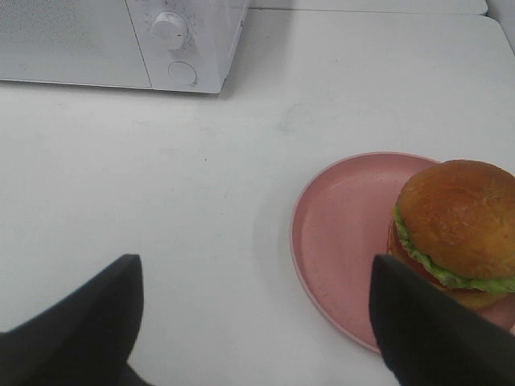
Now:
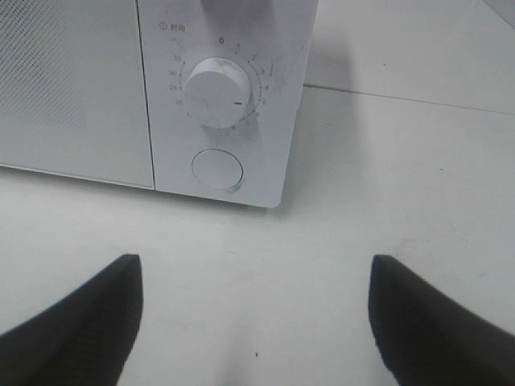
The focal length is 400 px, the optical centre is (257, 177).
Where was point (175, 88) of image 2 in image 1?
[149, 29]
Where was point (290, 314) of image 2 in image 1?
[223, 143]
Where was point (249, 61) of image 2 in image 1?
[182, 12]
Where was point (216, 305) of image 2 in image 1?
[186, 142]
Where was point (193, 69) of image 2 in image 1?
[155, 19]
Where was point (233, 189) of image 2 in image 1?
[194, 84]
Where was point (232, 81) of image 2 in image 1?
[174, 24]
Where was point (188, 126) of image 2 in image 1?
[161, 50]
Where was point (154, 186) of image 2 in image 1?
[151, 87]
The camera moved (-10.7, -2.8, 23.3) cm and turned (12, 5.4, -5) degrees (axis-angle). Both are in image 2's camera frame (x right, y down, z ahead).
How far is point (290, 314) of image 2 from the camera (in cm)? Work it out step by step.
In image 1: (223, 143)
Lens distortion: small
Without the rotation = (223, 143) rotated by (-12, -5.4, 5) degrees = (184, 223)
Shift in x = 184 - 290 = -106 px
Pixels from centre = 184 - 257 = -73 px
Depth = (focal length * move right - pixels from centre * move ahead) / shift = (400 * (-10.7) - (-73) * 23.3) / (-106) = (-4280 - (-1700.9)) / (-106) = -2579.1 / (-106) = 24.3 cm
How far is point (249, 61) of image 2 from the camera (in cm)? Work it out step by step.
In image 1: (182, 12)
Lens distortion: small
Without the rotation = (182, 12) rotated by (-12, -5.4, 5) degrees = (159, 94)
Shift in x = 159 - 249 = -90 px
Pixels from centre = 159 - 257 = -98 px
Depth = (focal length * move right - pixels from centre * move ahead) / shift = (400 * (-10.7) - (-98) * 23.3) / (-90) = (-4280 - (-2283.4)) / (-90) = -1996.6 / (-90) = 22.2 cm
